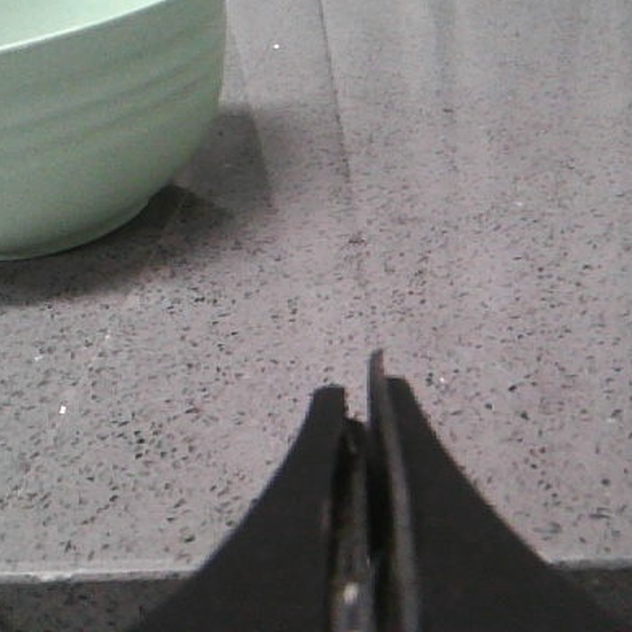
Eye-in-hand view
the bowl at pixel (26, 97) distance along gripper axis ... 15 centimeters
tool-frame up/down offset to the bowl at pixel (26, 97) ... up 2 centimeters
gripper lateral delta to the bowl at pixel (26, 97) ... left 11 centimeters
